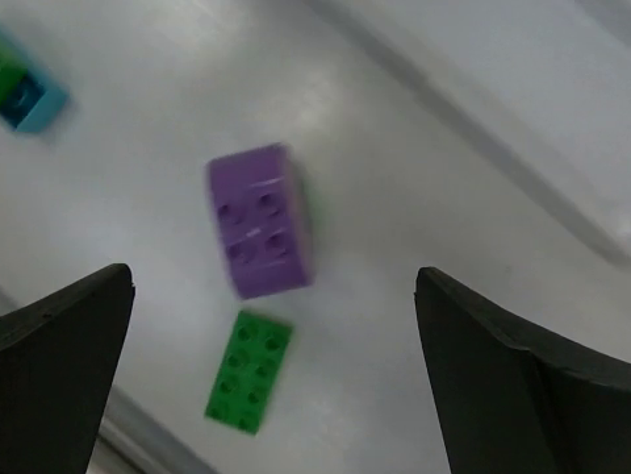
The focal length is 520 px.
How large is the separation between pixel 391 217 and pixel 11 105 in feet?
0.690

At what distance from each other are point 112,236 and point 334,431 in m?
0.166

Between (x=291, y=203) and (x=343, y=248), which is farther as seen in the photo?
(x=343, y=248)

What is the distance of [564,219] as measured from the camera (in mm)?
267

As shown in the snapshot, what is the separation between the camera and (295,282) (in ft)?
0.702

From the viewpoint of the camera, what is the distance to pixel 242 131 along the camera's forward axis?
0.275 meters

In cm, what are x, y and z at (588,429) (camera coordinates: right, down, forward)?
(3.3, 2.3, 6.5)

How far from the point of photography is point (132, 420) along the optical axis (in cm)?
30.2

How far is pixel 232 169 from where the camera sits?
0.207m

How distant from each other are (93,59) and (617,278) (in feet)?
0.992

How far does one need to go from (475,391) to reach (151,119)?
23.3cm

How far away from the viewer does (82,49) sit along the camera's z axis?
10.84 inches

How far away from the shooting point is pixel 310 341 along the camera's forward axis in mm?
288

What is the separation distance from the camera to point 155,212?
28.5cm

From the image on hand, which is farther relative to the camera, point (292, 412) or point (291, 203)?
point (292, 412)

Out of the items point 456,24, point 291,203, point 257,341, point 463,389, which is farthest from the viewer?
point 257,341

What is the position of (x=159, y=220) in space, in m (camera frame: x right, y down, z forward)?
(-0.087, -0.009, 0.285)

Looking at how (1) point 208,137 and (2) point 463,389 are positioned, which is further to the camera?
(1) point 208,137

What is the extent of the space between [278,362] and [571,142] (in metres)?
0.189

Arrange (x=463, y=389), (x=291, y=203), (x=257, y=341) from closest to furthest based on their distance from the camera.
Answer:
(x=463, y=389) → (x=291, y=203) → (x=257, y=341)

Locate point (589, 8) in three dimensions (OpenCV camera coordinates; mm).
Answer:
(135, -112, 253)

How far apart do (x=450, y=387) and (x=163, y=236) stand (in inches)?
8.11

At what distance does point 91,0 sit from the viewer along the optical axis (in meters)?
0.271
